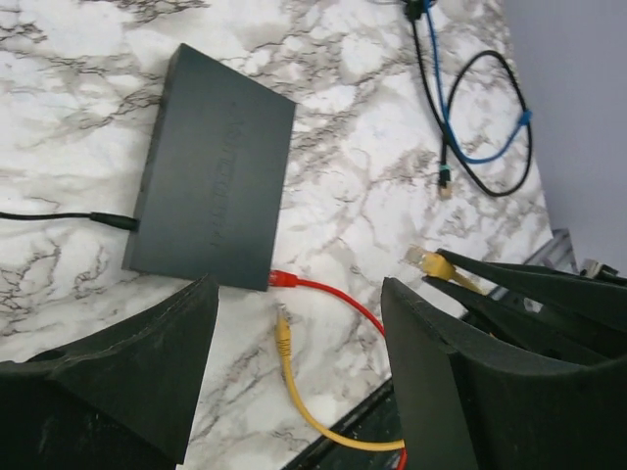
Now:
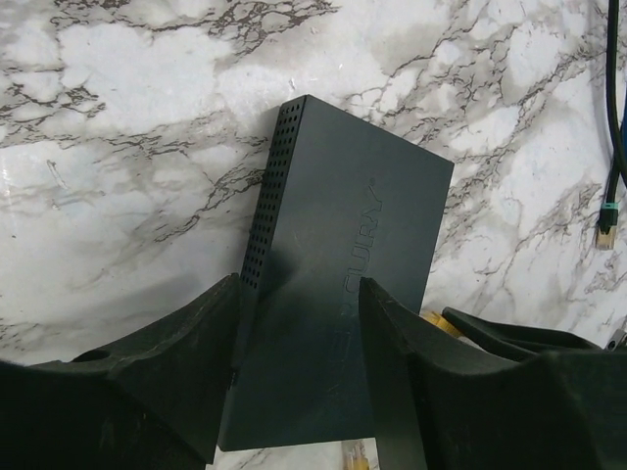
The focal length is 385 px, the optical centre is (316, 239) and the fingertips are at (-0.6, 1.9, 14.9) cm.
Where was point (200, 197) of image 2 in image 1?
[113, 105]
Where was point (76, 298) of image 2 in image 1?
[20, 155]
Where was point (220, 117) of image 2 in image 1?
[127, 58]
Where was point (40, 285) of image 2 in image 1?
out of view
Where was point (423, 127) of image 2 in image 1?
[279, 88]
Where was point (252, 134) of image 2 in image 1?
[150, 72]
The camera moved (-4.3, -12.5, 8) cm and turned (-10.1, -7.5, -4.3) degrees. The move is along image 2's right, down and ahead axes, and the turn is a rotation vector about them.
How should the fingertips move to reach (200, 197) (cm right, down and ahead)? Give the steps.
Same point in image 1: (113, 105)
Lens distortion: small
Without the rotation = (113, 105) rotated by (10.1, 7.5, 4.3) degrees = (173, 20)
Disparity in y = 20 − 197 = -177 px
Pixels from centre = 20 − 239 = -219 px
Depth = (focal length × move down − pixels from centre × move ahead) ÷ disparity = (385 × (-12.5) − (-219) × 8) ÷ (-177) = (-4812.5 − (-1752)) ÷ (-177) = -3060.5 ÷ (-177) = 17.3 cm
Right of the camera = (x − centre x) × depth ÷ focal length = (200 − 316) × 17.3 ÷ 385 = -5.2 cm
Down from the camera = (y − centre y) × depth ÷ focal length = (197 − 239) × 17.3 ÷ 385 = -1.9 cm
From the fingertips = (right, down, depth) − fingertips = (-5.2, -1.9, 17.3) − (-0.6, 1.9, 14.9) = (-4.6, -3.8, 2.4) cm
Between the fingers? no
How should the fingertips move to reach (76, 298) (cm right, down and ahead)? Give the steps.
Same point in image 1: (20, 155)
Lens distortion: small
Without the rotation = (20, 155) rotated by (10.1, 7.5, 4.3) degrees = (88, 71)
Disparity in y = 71 − 298 = -227 px
Pixels from centre = 71 − 239 = -168 px
Depth = (focal length × move down − pixels from centre × move ahead) ÷ disparity = (385 × (-12.5) − (-168) × 8) ÷ (-227) = (-4812.5 − (-1344)) ÷ (-227) = -3468.5 ÷ (-227) = 15.3 cm
Right of the camera = (x − centre x) × depth ÷ focal length = (76 − 316) × 15.3 ÷ 385 = -9.5 cm
Down from the camera = (y − centre y) × depth ÷ focal length = (298 − 239) × 15.3 ÷ 385 = 2.3 cm
From the fingertips = (right, down, depth) − fingertips = (-9.5, 2.3, 15.3) − (-0.6, 1.9, 14.9) = (-8.9, 0.4, 0.4) cm
Between the fingers? no
